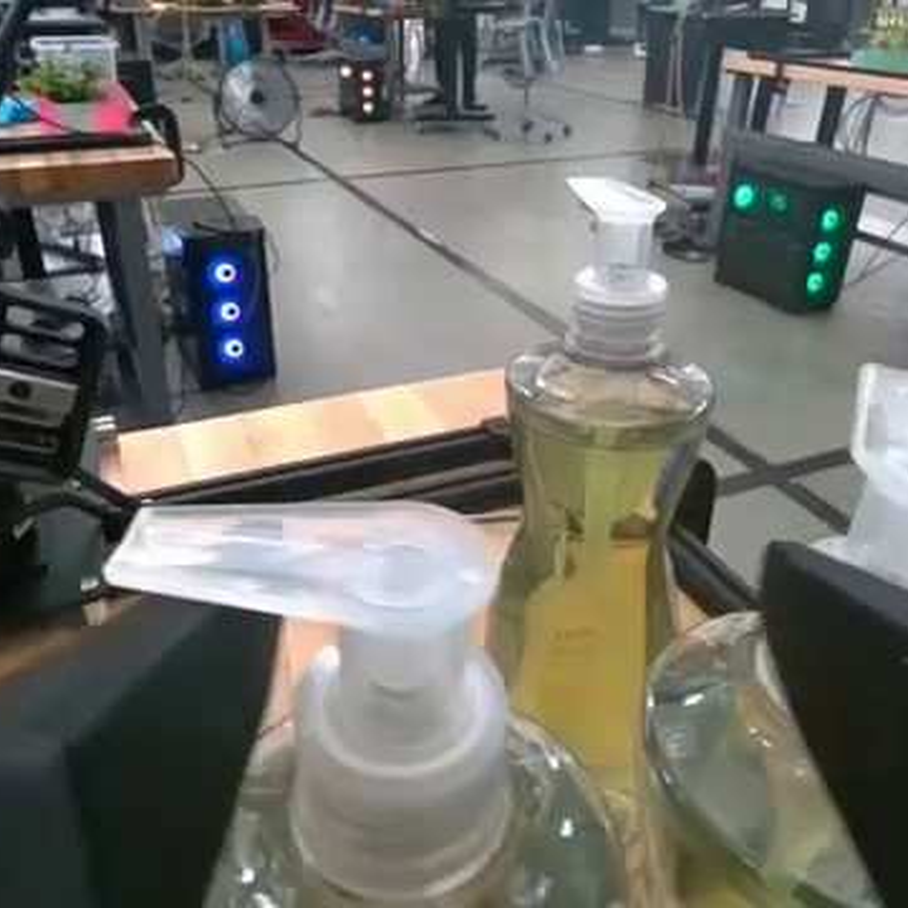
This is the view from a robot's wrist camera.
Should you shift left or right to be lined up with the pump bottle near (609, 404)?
right
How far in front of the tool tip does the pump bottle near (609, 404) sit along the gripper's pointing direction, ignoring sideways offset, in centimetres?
about 13.8 centimetres
